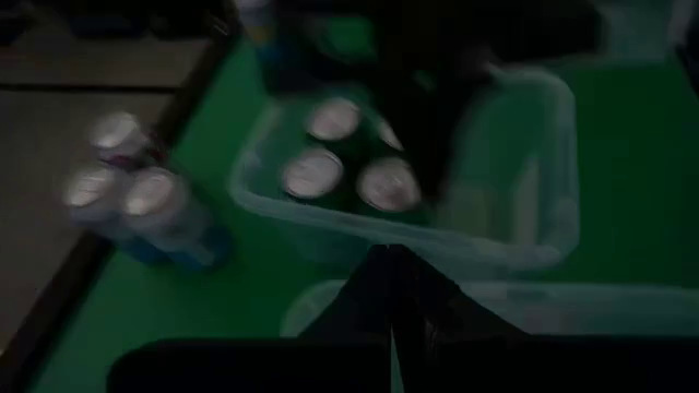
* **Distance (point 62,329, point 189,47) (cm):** 239.9
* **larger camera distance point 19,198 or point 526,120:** point 19,198
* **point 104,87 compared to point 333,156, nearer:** point 333,156
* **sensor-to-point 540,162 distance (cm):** 29.9
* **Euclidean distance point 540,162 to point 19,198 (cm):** 236.6
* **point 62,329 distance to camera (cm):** 40.4
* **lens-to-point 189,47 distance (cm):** 235.3
